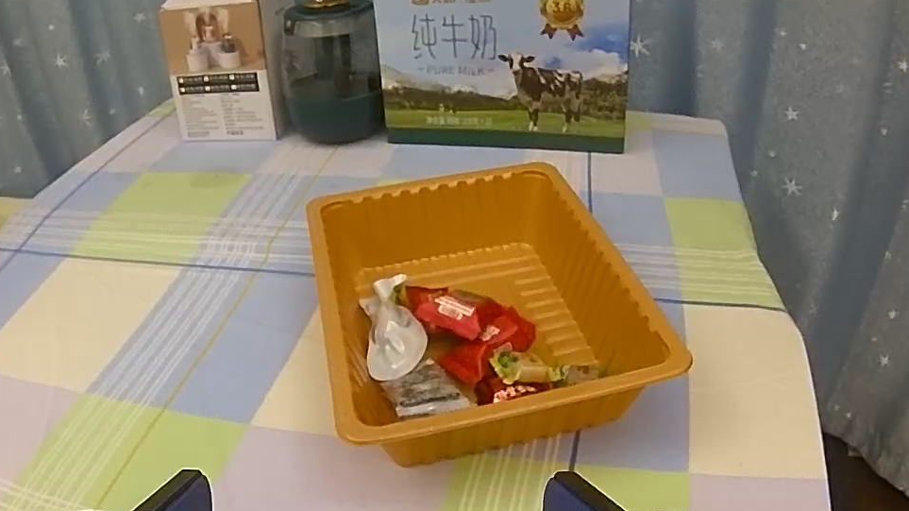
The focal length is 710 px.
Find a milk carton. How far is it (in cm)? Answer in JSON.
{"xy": [501, 53], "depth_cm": 71.5}
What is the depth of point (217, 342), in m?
0.56
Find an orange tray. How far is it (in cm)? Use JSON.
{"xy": [648, 337], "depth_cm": 43.4}
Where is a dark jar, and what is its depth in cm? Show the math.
Position in the image: (333, 71)
Edge pixels: (285, 73), (378, 66)
Apparent size = √((378 - 285)² + (73 - 66)²) = 93 px
Real size ≈ 11.0 cm
Distance from the camera = focal length · real size / apparent size = 710 · 11.0 / 93 = 84.0 cm
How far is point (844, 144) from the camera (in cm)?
81.2
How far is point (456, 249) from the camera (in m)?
0.61
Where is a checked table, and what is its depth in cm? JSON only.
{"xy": [154, 342], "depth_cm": 57.0}
